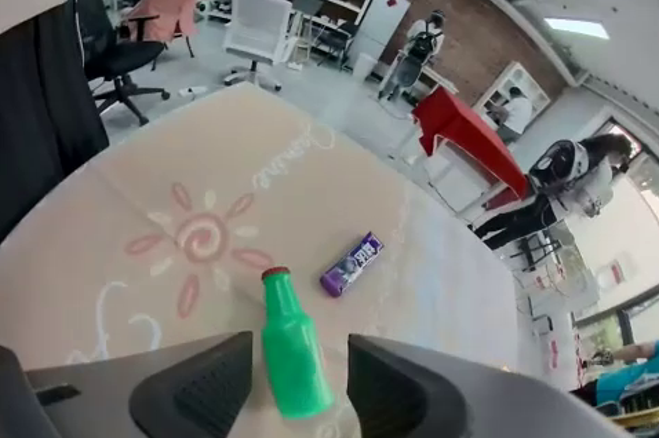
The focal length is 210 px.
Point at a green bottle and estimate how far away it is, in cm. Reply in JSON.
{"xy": [294, 357], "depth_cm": 10.8}
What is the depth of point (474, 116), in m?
1.075
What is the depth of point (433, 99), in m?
1.219
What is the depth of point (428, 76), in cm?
287.6
